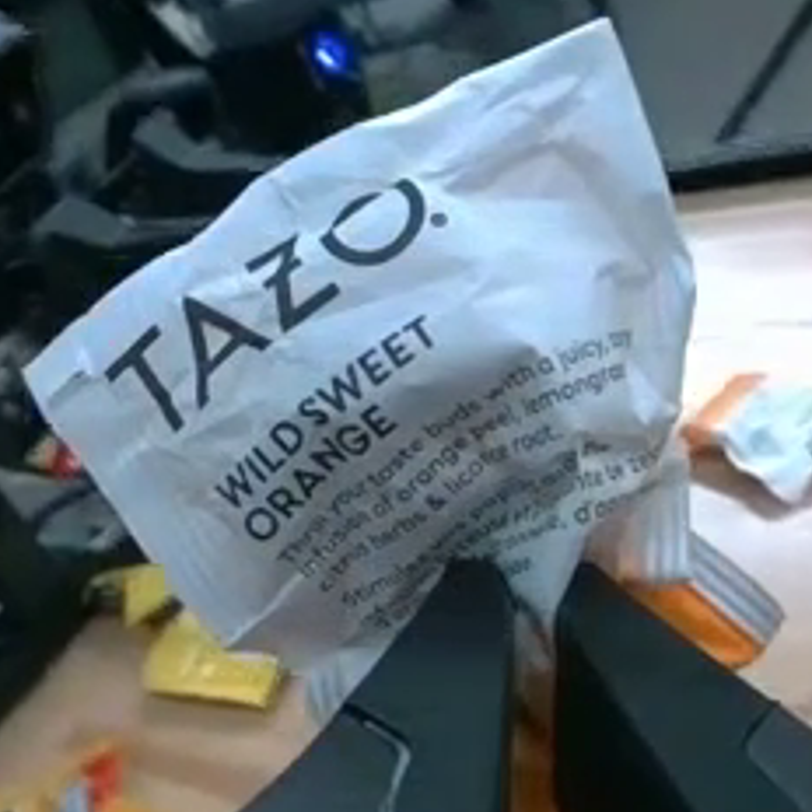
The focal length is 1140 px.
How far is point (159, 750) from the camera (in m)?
0.448
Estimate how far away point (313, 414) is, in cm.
10.2
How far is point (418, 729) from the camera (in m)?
0.071
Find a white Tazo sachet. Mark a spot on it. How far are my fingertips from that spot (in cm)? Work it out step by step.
Where the fingertips would meet: pixel (549, 622), depth ~ 10.9 cm
White Tazo sachet: pixel (362, 397), depth ~ 10.1 cm
Ahead = object depth - fingertip depth = 10.1 - 10.9 = -0.8 cm
Right of the fingertips ~ -1.7 cm
Down from the fingertips ~ -2.1 cm
Total distance = sqrt(ahead**2 + right**2 + down**2) = sqrt((-0.8)**2 + (-1.7)**2 + (-2.1)**2) = 2.8 cm
